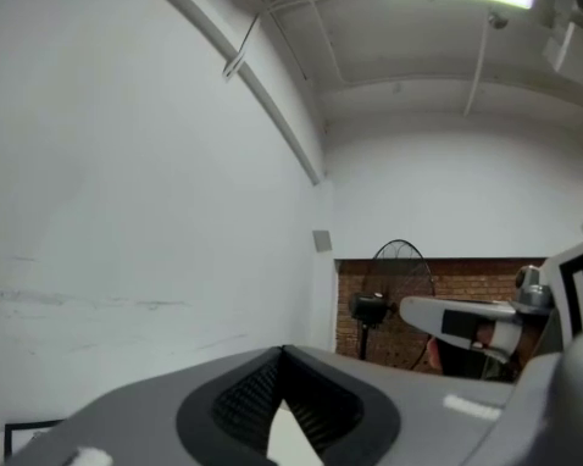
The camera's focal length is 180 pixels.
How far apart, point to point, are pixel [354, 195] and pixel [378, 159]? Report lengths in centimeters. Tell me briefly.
I get 47 centimetres.
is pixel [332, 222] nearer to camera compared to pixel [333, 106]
yes
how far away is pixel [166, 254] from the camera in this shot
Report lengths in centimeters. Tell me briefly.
The camera is 42 centimetres from pixel [166, 254].
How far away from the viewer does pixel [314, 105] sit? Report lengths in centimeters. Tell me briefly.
174 centimetres from the camera.
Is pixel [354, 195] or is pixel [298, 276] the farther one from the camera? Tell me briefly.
Pixel [354, 195] is further away.
